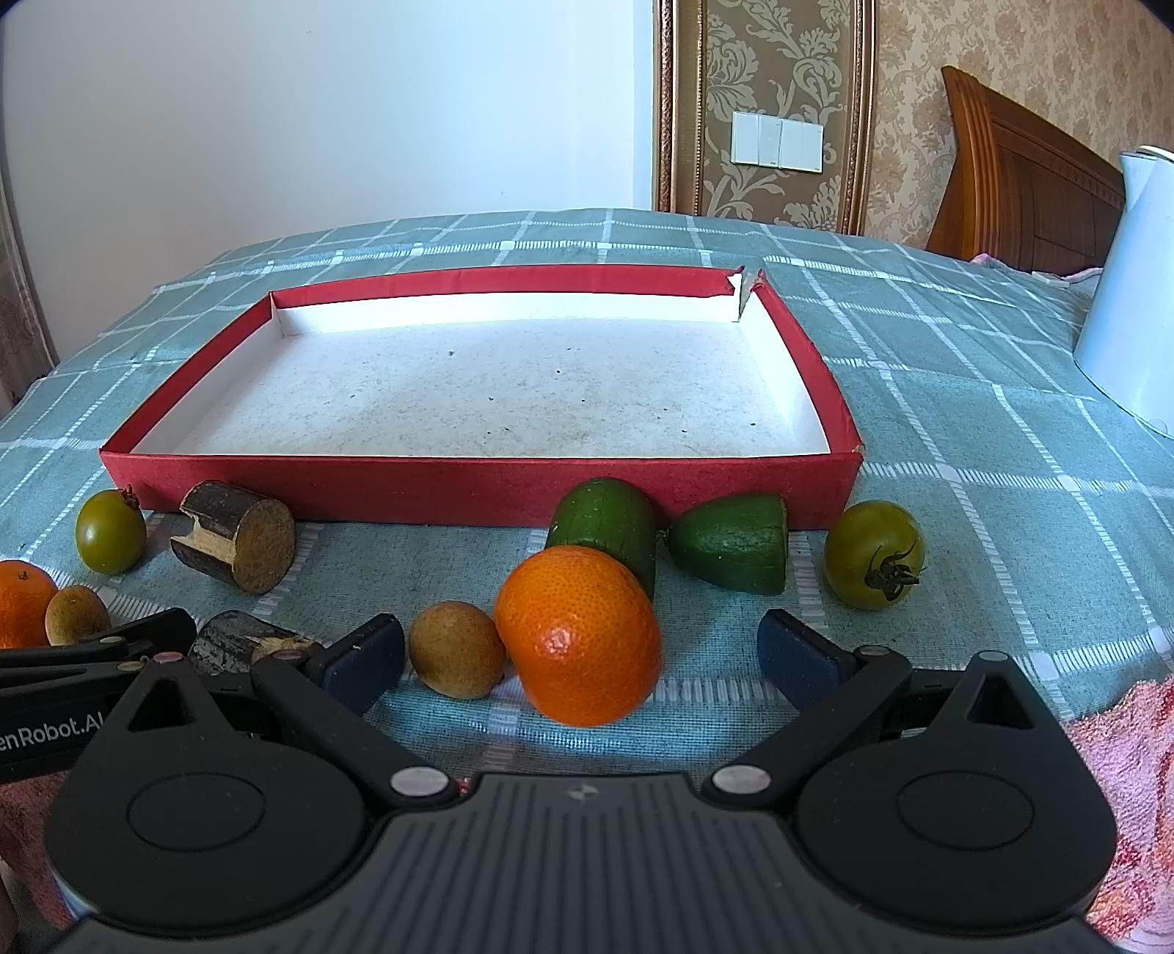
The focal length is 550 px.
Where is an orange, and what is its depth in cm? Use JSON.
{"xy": [572, 614], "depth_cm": 11.6}
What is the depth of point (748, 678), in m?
0.14
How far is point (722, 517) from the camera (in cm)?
15.9
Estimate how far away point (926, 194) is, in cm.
84.7
